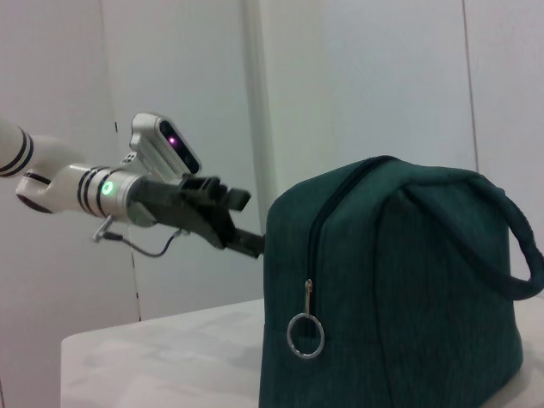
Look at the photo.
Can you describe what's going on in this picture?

A dark teal zippered bag stands on a white surface in the foreground. Behind it, a white robot arm with a dark gripper reaches in from the left, with a camera-like device mounted on it. The background is plain and pale, with a few vertical seams.

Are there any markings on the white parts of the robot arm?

Yes, there are dark bands running around it.

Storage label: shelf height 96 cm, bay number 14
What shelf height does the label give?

The label gives a shelf height of 96 cm.

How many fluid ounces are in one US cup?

8 fluid ounces

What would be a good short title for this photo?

Robot arm reaching toward a bag

How much distance lies between the surface at <191, 32> and the bag seen at <400, 291>, point to point?

1.165 meters

